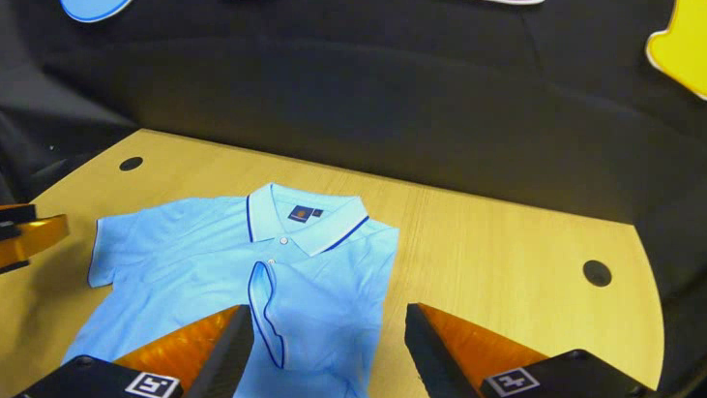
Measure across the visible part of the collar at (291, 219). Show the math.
Physical size ≈ 15.3 cm
Edges: (247, 212), (355, 229)
Size in pixels = √((355 − 247)² + (229 − 212)²) = 109 px
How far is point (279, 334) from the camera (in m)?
0.262
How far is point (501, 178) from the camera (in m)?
0.400
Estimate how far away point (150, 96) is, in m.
0.530
